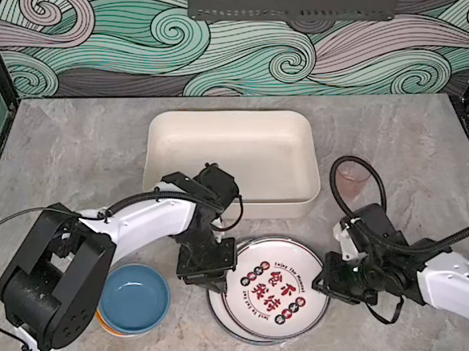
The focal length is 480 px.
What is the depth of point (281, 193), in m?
1.070
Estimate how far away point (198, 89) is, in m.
1.275
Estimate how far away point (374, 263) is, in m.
0.724
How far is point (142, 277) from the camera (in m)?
0.827
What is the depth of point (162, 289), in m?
0.818
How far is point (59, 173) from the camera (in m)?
1.091
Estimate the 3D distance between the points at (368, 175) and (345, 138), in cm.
30.7
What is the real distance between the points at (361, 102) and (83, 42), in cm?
71.5
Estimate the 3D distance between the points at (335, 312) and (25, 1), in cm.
91.8
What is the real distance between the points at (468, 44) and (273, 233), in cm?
68.0
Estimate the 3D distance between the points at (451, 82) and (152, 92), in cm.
78.6
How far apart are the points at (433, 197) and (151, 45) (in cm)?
74.0
